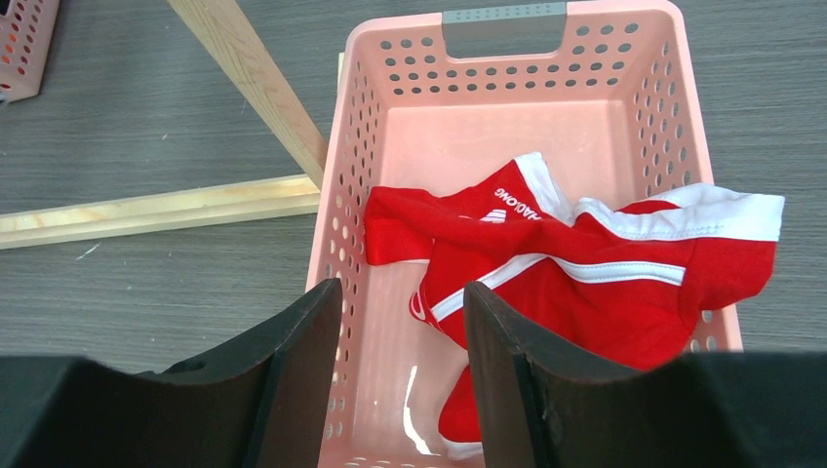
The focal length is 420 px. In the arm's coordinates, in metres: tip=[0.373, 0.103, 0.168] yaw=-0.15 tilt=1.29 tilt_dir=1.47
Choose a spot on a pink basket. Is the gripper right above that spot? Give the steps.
Pink basket: pixel (590, 102)
Going straight down, the gripper lands at: (444, 353)
Error right in the picture ≈ 0.124 m
Error up in the picture ≈ 0.188 m
Picture right, in the arm's axes = (cos(yaw), sin(yaw)) = (cos(-0.15), sin(-0.15)) = (0.989, -0.149)
Picture up, in the arm's axes = (-sin(yaw), cos(yaw)) = (0.149, 0.989)
Move = error right × picture right + error up × picture up = 0.124 × (0.989, -0.149) + 0.188 × (0.149, 0.989) = (0.151, 0.167) m
Goal = tip + move = (0.373, 0.103) + (0.151, 0.167) = (0.524, 0.270) m
Length of the move = √(0.151² + 0.167²) = 0.225 m
Lined up (within 0.02 m)? 0.225 ≥ 0.02, so no
